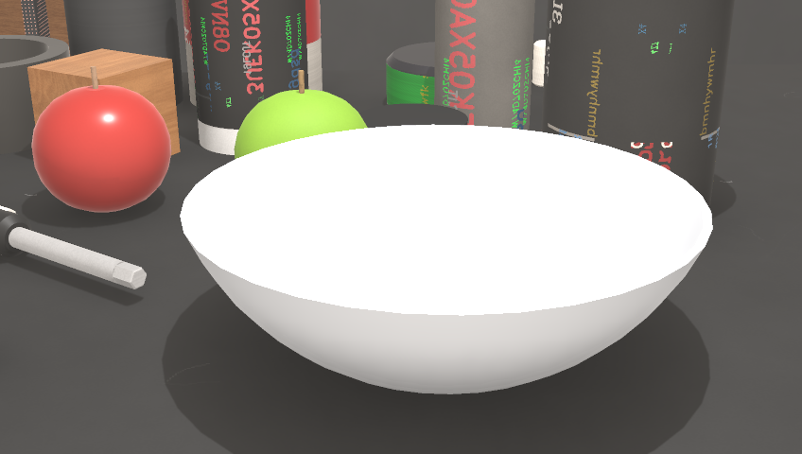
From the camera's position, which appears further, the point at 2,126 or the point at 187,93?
the point at 187,93

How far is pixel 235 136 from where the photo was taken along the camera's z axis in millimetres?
562

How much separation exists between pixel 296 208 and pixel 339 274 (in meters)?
0.032

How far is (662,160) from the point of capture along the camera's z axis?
17.43 inches

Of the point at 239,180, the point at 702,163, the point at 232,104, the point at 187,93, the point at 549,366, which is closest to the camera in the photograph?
the point at 549,366

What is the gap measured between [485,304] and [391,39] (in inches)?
28.96

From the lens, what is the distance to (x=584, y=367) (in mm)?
349

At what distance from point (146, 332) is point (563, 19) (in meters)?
0.219

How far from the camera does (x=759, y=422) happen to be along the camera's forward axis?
317 millimetres

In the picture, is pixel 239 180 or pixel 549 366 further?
pixel 239 180

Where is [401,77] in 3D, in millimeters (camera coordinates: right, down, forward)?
(0, -91, 622)

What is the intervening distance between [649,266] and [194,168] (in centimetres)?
27.6

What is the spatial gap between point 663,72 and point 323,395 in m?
0.204

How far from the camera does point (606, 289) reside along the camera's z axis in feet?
1.217

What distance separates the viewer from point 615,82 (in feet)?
1.419

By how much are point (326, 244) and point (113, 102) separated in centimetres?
13.1

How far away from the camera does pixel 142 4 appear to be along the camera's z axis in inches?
24.56

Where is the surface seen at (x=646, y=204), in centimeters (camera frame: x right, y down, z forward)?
(9.1, -0.8, 38.0)

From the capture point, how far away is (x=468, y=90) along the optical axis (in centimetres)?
53.9

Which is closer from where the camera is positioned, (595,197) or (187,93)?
(595,197)

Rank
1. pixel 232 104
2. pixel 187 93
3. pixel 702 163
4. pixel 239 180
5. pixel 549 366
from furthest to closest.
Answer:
pixel 187 93, pixel 232 104, pixel 702 163, pixel 239 180, pixel 549 366

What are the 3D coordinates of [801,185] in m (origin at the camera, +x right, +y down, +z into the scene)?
(0.203, -0.021, 0.518)

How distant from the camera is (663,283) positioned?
0.295 m
